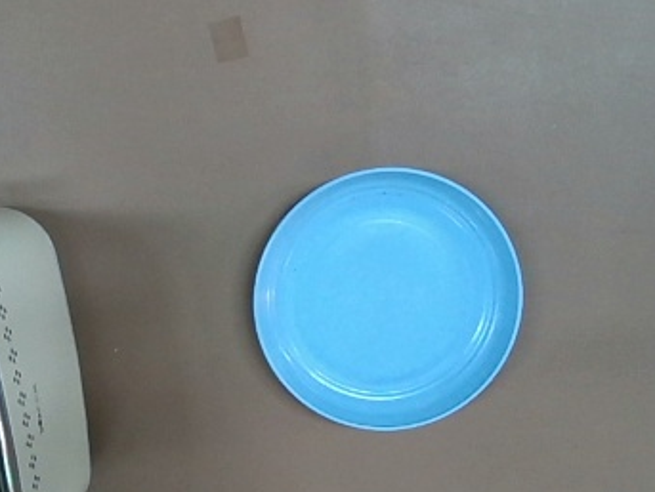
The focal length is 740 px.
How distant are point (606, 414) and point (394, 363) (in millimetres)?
177

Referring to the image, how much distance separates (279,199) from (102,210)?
13.5cm

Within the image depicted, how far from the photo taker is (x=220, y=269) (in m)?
0.563

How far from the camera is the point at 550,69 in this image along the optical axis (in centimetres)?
57.1

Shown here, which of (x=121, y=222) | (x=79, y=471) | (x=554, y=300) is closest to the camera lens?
(x=79, y=471)

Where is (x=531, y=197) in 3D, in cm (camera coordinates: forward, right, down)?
(58.1, 15.2, -3.6)

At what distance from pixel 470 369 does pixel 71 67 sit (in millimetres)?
376

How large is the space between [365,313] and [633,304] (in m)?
0.208

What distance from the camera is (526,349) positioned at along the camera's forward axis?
595mm

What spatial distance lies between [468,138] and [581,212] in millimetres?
104

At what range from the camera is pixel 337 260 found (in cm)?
56.3

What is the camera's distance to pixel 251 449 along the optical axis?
582 mm

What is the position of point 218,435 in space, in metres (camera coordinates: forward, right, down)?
(0.578, -0.087, 0.151)

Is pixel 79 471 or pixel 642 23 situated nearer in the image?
pixel 79 471

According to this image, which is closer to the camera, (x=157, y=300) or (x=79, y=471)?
(x=79, y=471)

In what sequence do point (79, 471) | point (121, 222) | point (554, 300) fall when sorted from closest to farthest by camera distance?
point (79, 471) → point (121, 222) → point (554, 300)

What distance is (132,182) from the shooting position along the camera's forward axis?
0.548m

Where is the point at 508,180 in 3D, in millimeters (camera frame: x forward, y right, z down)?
(577, 134, -49)

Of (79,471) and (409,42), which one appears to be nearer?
(79,471)

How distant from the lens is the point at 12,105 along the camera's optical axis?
533 millimetres

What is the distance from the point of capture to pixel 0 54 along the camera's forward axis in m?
0.528

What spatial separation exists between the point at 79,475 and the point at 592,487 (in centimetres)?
40.5

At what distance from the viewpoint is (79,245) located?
0.549 m
